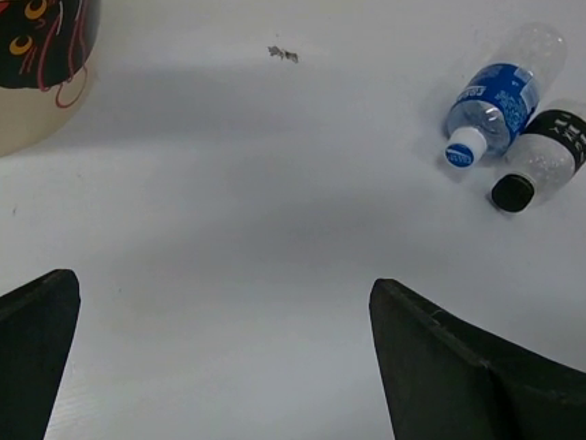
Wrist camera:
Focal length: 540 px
1. Tell me how much farther the gripper must advance to line up with the bottle at (499, 99). Spell it out.
Thirty centimetres.
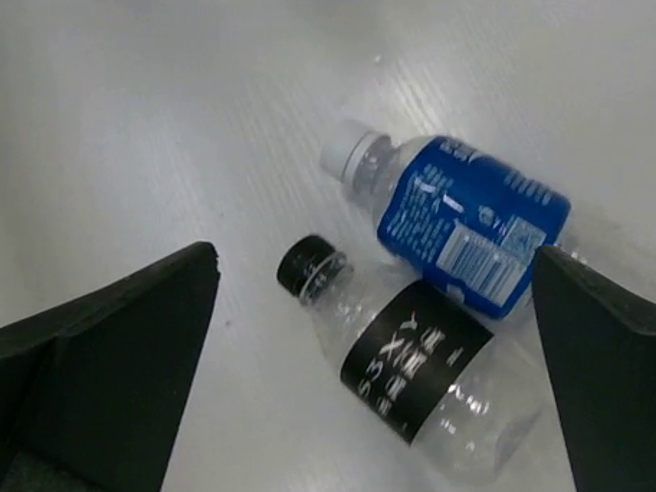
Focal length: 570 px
2. Tell me how much farther the gripper must advance to line up with the blue-labelled bottle at (465, 217). Spell it out.
Six centimetres.
